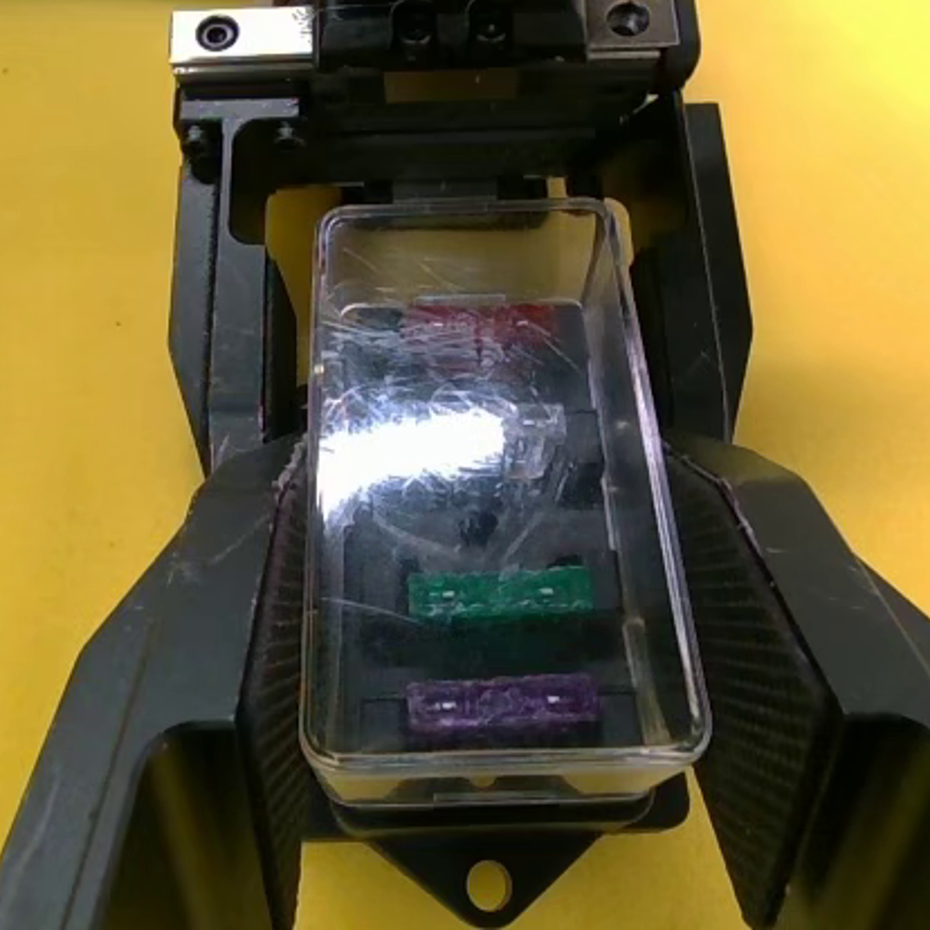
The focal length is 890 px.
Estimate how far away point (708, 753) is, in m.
0.081
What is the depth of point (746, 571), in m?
0.071
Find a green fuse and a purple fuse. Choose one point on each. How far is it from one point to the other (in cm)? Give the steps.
Green fuse: pixel (555, 591), depth ≈ 8.2 cm
Purple fuse: pixel (520, 706), depth ≈ 7.6 cm
Gap in the image plane ≈ 0.9 cm
Depth gap = 8.2 - 7.6 = 0.6 cm
Total distance = √(gap in the image plane² + depth gap²) = √(0.9² + 0.6²) = 1.1 cm
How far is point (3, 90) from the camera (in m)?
0.156
